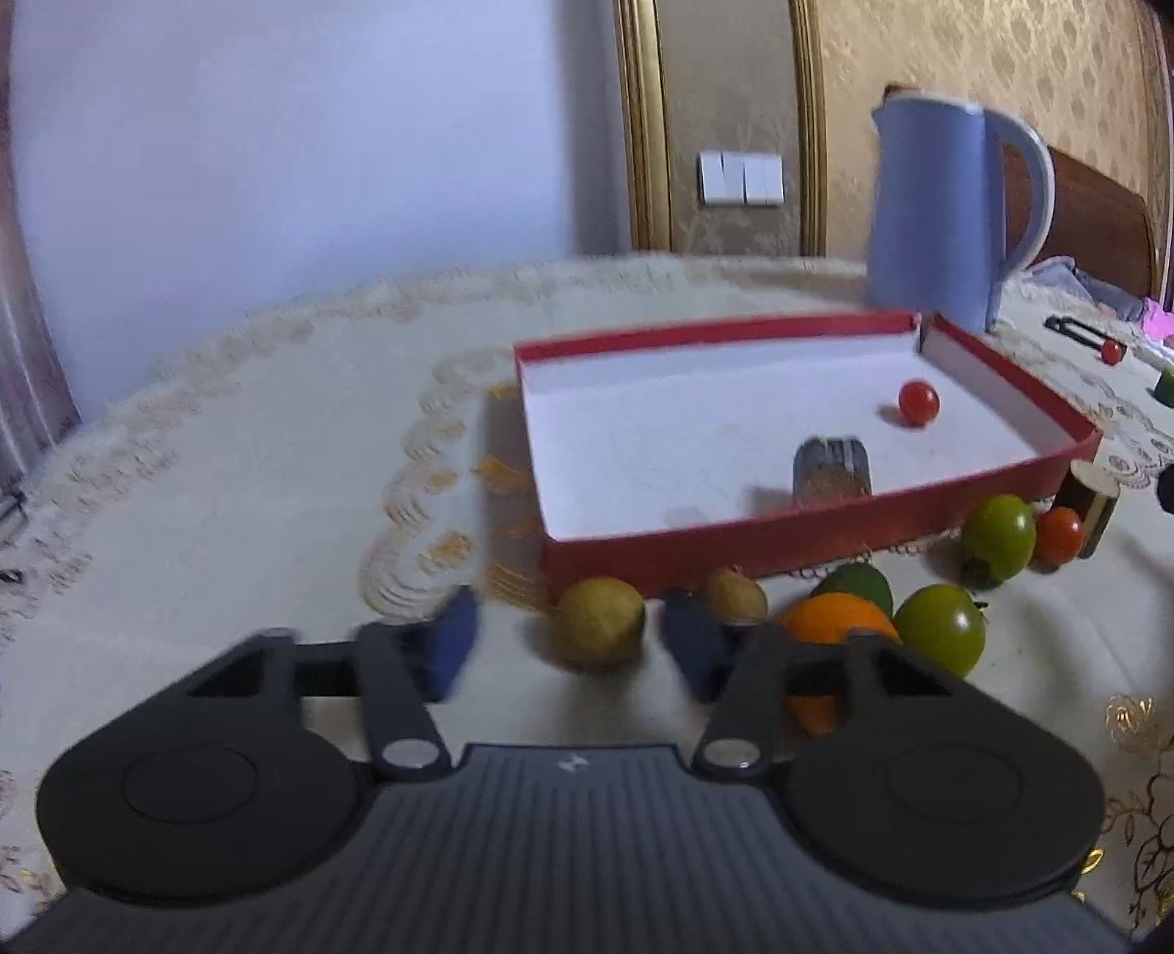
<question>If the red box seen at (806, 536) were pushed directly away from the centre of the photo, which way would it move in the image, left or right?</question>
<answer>Right.</answer>
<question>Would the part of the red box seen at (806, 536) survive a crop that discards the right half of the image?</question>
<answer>No.</answer>
